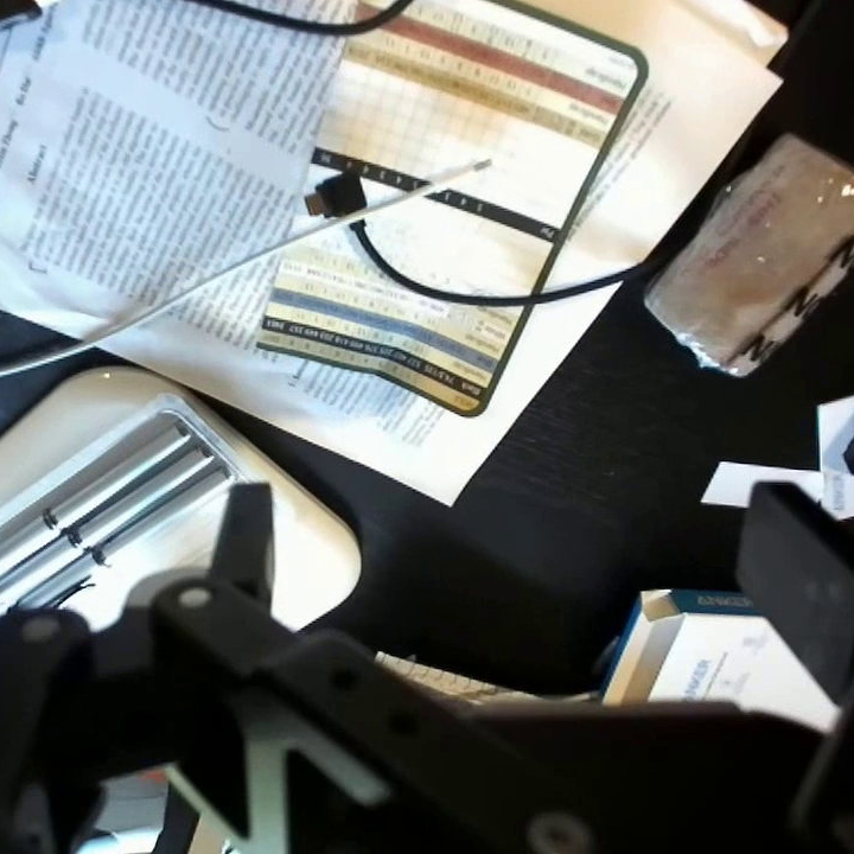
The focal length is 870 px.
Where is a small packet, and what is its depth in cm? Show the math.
Position in the image: (771, 255)
Edge pixels: (714, 205), (818, 300)
Apparent size = sqrt((818 - 714)^2 + (300 - 205)^2) = 141 px
Physical size ≈ 4.9 cm
Depth = focal length * physical size / apparent size = 870 * 4.9 / 141 = 30.2 cm
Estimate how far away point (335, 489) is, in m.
0.41
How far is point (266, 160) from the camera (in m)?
0.32
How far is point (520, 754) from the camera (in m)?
0.08
